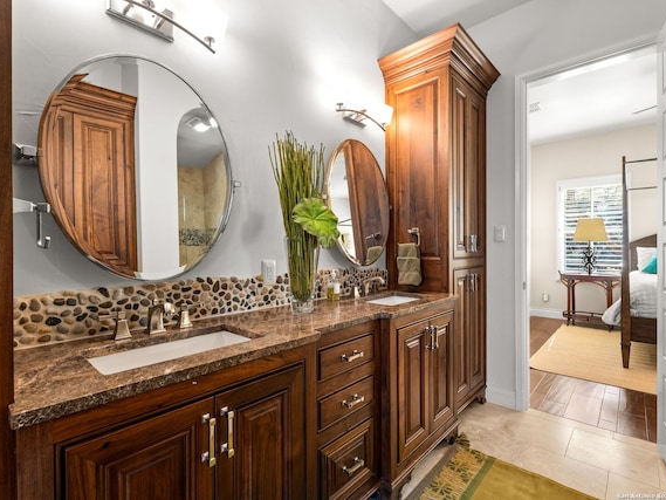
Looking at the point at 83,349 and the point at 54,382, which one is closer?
the point at 54,382

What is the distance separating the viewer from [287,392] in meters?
1.13

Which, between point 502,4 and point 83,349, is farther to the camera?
point 502,4

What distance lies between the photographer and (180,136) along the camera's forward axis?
56.4 inches

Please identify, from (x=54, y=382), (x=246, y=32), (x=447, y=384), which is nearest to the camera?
(x=54, y=382)

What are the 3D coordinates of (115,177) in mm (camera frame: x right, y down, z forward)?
(-767, -256, 1263)

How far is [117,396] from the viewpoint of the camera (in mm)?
769

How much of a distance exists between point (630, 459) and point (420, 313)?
4.91 feet

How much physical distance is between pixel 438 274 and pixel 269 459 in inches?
61.7

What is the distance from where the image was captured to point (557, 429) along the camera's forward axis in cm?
224

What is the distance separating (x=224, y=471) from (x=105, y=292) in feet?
2.34

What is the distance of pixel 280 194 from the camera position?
1640 millimetres

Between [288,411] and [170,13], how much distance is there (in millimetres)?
1521

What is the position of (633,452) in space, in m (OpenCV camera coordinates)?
(1.73, 1.17, 1.97)

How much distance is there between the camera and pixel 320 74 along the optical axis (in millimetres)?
2044

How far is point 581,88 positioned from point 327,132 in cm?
313

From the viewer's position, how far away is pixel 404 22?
271cm

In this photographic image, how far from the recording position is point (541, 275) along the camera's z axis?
5510mm

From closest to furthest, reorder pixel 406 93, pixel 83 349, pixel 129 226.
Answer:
pixel 83 349 → pixel 129 226 → pixel 406 93

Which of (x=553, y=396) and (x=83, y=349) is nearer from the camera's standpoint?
(x=83, y=349)

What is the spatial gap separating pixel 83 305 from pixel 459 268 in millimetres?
2053

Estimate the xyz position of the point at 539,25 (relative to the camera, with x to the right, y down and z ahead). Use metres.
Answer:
(1.45, -1.58, 2.43)

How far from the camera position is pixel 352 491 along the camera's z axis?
4.76 feet
